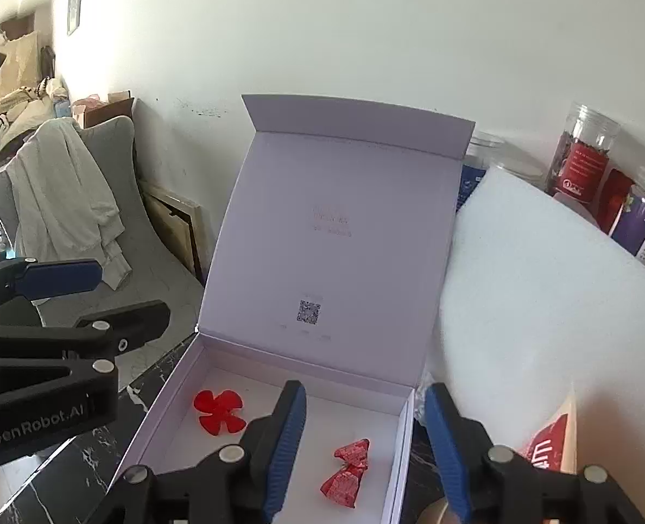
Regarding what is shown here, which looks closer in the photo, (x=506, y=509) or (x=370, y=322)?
(x=506, y=509)

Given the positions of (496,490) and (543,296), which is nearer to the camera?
(496,490)

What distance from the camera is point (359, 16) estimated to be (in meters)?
0.373

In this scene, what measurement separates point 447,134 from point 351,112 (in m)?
0.091

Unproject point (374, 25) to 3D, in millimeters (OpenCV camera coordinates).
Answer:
(57, -326, 370)

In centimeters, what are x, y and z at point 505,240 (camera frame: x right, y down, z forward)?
(14.3, -2.0, 23.6)

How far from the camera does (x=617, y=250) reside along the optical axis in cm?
14.2

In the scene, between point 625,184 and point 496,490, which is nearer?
point 496,490

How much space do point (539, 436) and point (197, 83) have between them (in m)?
0.828

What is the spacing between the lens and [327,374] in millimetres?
296

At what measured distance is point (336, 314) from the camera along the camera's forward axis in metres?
0.295

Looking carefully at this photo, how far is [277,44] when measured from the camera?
1.566 feet

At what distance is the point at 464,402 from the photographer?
10.00 inches

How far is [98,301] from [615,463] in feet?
3.268

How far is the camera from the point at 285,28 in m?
0.454

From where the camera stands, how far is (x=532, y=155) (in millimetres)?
320

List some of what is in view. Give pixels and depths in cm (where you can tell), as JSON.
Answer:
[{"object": "red wrapped candy", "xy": [348, 473], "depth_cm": 24.3}, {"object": "white box", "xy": [391, 491]}, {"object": "white foam block", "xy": [573, 317], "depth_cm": 16.8}]

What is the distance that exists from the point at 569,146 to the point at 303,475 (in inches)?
16.21
